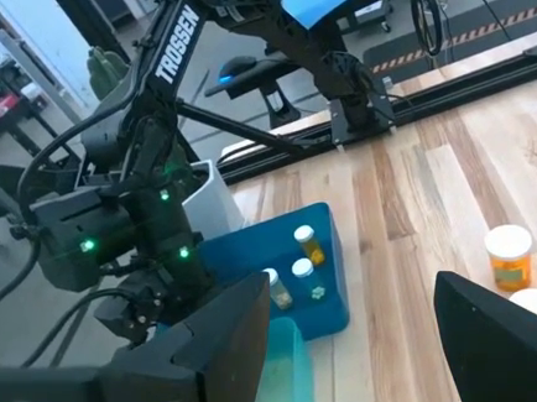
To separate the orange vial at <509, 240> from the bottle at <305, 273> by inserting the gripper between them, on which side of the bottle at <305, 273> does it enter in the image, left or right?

right

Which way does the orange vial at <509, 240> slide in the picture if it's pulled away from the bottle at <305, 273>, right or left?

right

